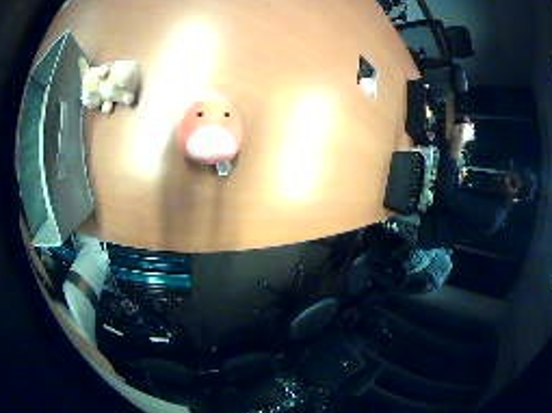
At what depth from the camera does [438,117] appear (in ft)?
6.04

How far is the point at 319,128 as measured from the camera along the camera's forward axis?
446mm

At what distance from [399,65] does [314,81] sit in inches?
33.40

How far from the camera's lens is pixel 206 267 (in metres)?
1.31

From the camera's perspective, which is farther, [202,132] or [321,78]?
[321,78]

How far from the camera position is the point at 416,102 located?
612 mm

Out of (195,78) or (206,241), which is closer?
(195,78)

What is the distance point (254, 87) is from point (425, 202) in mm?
1196

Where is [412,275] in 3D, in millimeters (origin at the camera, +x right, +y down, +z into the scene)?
(1247, 764, 1190)

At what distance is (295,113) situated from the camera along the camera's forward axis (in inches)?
15.46

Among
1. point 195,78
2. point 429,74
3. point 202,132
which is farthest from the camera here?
point 429,74

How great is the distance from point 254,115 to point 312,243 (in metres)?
1.63

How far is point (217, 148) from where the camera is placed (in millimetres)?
251

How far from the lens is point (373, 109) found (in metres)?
0.54

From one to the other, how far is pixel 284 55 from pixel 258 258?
58.90 inches

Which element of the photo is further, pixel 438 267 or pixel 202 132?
pixel 438 267

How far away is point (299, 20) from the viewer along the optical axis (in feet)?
0.91

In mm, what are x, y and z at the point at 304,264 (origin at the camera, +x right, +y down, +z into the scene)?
(298, 675, 1824)

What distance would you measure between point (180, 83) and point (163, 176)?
0.20 meters

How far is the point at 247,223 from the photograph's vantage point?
0.43 metres

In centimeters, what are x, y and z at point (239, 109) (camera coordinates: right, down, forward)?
(-9.3, -21.6, 32.7)

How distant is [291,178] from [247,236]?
0.657 ft

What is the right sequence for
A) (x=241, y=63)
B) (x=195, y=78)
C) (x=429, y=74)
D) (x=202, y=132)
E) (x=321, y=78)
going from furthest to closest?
(x=429, y=74)
(x=321, y=78)
(x=241, y=63)
(x=195, y=78)
(x=202, y=132)
